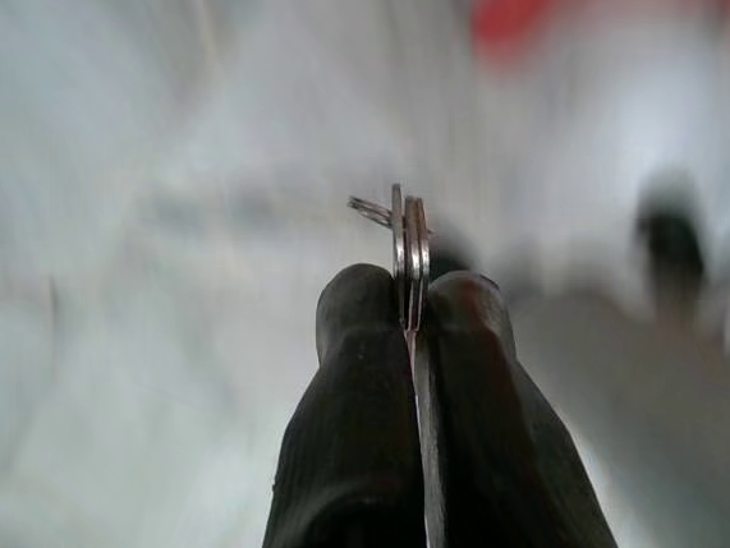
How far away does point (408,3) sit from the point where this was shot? 0.641 meters
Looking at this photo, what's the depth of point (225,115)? 0.674 meters
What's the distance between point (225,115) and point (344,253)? 0.235 meters
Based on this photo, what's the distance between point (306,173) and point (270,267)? 0.133 meters
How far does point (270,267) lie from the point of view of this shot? 0.692 meters
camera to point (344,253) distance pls 0.682 meters
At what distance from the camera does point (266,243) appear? 0.689 meters
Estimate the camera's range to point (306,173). 0.675 meters
